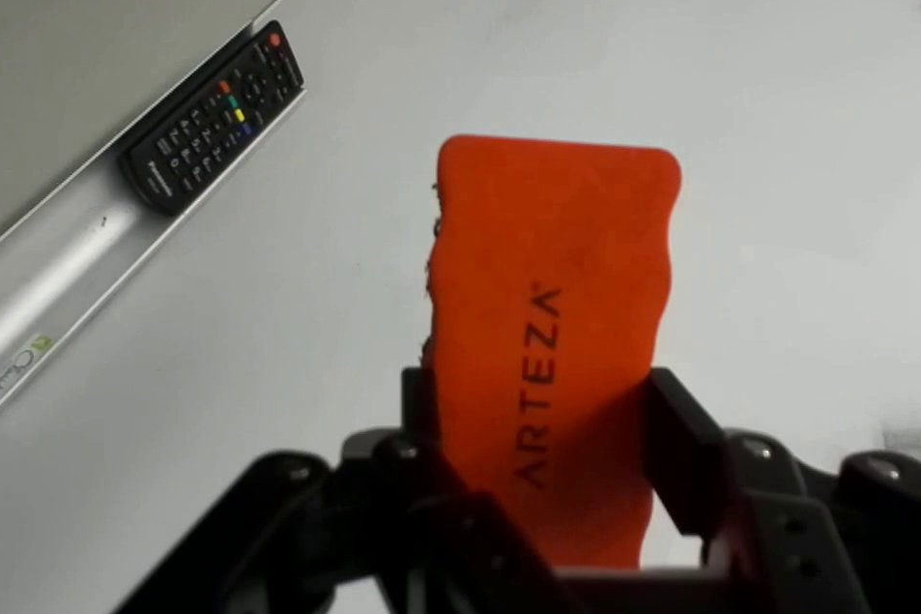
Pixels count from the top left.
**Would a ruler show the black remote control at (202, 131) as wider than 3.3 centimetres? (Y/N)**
Y

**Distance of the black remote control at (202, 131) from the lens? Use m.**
It's about 0.470 metres away.

